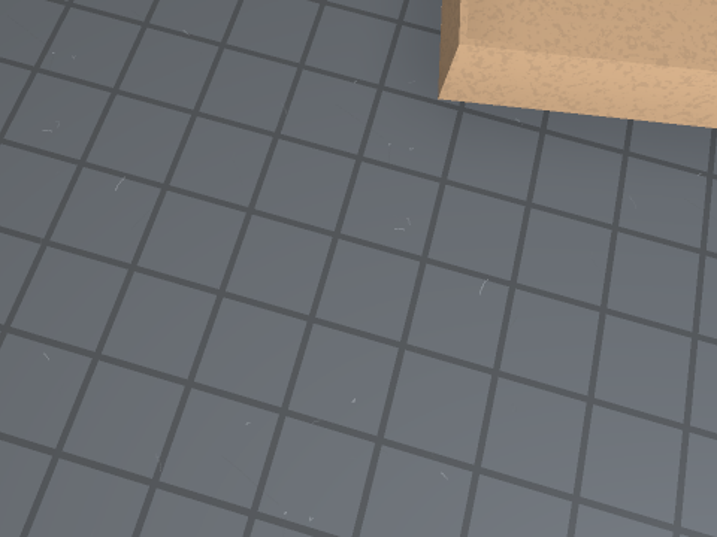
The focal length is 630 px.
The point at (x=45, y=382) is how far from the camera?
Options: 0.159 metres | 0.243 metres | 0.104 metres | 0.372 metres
0.243 metres

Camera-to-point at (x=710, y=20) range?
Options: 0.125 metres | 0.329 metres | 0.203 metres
0.329 metres

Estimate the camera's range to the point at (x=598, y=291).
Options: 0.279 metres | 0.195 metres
0.279 metres

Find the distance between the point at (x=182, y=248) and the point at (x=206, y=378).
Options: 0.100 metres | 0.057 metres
0.057 metres

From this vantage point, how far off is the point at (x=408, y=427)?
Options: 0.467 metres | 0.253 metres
0.253 metres

